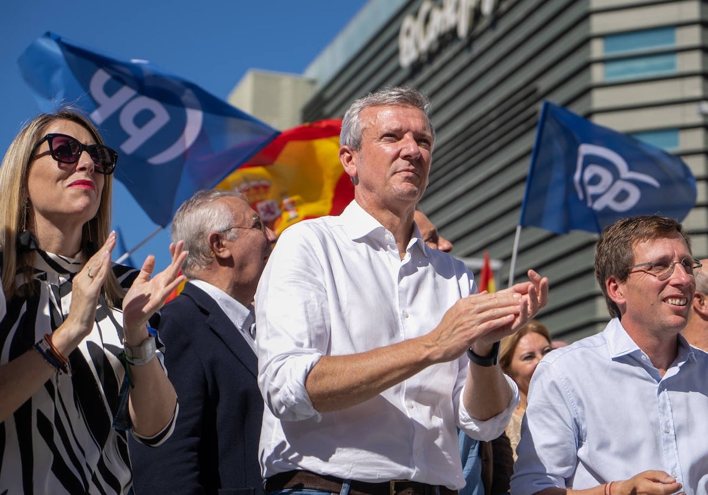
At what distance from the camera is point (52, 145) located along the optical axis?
11.2ft

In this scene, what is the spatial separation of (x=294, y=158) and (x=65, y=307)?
16.4ft

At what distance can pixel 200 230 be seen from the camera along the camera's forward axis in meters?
4.90

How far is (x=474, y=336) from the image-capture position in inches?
108

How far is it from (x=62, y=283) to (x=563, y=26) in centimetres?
2864

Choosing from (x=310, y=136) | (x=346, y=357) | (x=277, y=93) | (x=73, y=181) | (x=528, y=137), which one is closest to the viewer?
(x=346, y=357)

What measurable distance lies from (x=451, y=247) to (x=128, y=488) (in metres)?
2.61

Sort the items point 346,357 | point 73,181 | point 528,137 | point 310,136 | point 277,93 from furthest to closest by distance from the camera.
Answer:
point 277,93
point 528,137
point 310,136
point 73,181
point 346,357

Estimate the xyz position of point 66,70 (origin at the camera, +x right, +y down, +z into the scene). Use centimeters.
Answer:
(-209, -129, 748)

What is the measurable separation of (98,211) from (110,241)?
50cm

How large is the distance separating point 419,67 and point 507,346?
3616 cm

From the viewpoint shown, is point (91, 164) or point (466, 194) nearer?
point (91, 164)

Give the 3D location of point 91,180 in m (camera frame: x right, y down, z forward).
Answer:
(-0.87, -0.22, 3.40)

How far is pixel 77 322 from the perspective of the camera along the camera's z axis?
2908 mm

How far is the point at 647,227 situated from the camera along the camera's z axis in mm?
3826

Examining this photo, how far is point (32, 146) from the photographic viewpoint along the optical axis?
11.2ft

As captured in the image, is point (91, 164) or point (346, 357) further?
point (91, 164)

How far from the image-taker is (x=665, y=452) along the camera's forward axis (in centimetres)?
352

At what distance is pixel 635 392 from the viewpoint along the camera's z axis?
11.8ft

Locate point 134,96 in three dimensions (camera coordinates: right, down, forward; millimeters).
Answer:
(-1621, -1115, 7613)

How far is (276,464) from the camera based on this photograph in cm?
299

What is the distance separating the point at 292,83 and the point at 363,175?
175 feet
